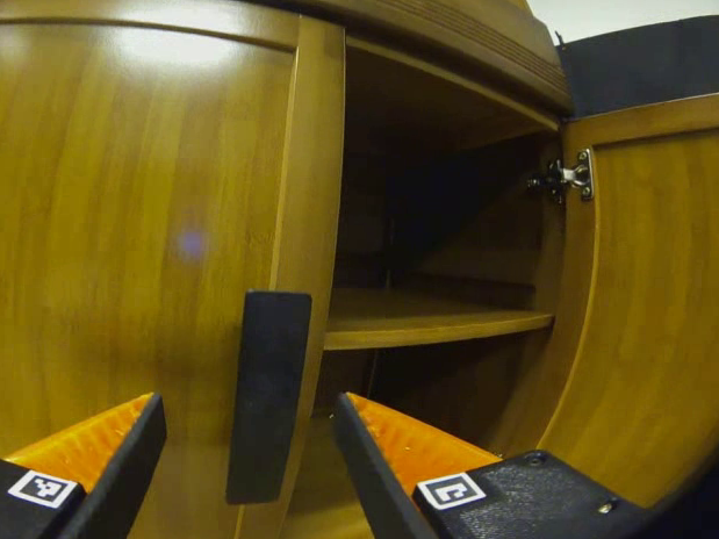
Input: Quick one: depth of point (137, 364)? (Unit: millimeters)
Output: Roughly 161 mm.
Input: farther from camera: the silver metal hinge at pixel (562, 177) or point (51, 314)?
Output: The silver metal hinge at pixel (562, 177).
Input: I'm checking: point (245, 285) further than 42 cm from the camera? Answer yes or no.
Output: No.
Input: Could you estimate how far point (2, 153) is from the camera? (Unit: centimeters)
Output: Roughly 10.8 cm.
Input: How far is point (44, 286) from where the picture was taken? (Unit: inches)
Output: Roughly 5.2 in.
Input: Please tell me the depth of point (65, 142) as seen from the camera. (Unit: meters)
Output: Roughly 0.127 m.
